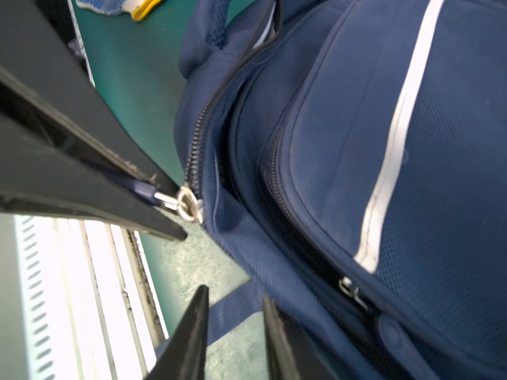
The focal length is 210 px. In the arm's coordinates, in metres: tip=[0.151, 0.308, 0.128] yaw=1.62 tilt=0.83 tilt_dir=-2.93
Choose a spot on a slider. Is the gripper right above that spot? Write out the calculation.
Slider: at (189, 204)
Where the gripper would land: (257, 288)
Offset right in the image ≈ -0.015 m
Offset up in the image ≈ 0.036 m
Image right, in the arm's axes = (cos(yaw), sin(yaw)) = (cos(1.62), sin(1.62)) = (-0.049, 0.999)
Image up, in the arm's axes = (-sin(yaw), cos(yaw)) = (-0.999, -0.049)
Move = offset right × image right + offset up × image up = -0.015 × (-0.049, 0.999) + 0.036 × (-0.999, -0.049) = (-0.035, -0.017) m
New position = tip + move = (0.151, 0.308) + (-0.035, -0.017) = (0.116, 0.291) m
Distance to move = √((-0.035)² + (-0.017)²) = 0.039 m
Lined up (within 0.02 m)? 0.039 ≥ 0.02, so no
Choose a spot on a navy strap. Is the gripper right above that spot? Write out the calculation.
Navy strap: at (232, 310)
Where the gripper would land: (257, 288)
Offset right in the image ≈ -0.025 m
Offset up in the image ≈ -0.019 m
Image right, in the arm's axes = (cos(yaw), sin(yaw)) = (cos(1.62), sin(1.62)) = (-0.049, 0.999)
Image up, in the arm's axes = (-sin(yaw), cos(yaw)) = (-0.999, -0.049)
Move = offset right × image right + offset up × image up = -0.025 × (-0.049, 0.999) + (-0.019) × (-0.999, -0.049) = (0.020, -0.024) m
New position = tip + move = (0.151, 0.308) + (0.020, -0.024) = (0.171, 0.284) m
Distance to move = √(0.020² + (-0.024)²) = 0.031 m
Lined up (within 0.02 m)? 0.031 ≥ 0.02, so no
